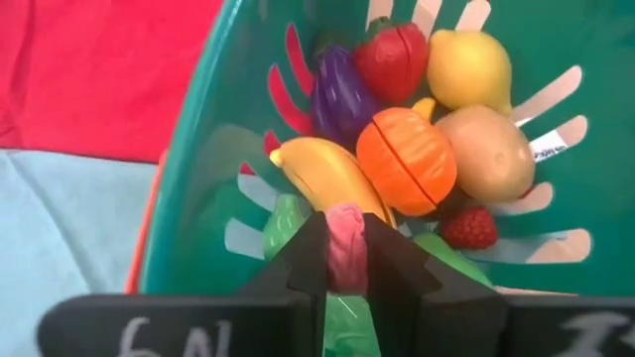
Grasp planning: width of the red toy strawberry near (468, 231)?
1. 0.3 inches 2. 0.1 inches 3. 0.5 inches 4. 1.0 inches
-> 4. 1.0 inches
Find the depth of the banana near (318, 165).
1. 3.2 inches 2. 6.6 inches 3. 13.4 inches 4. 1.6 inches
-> 2. 6.6 inches
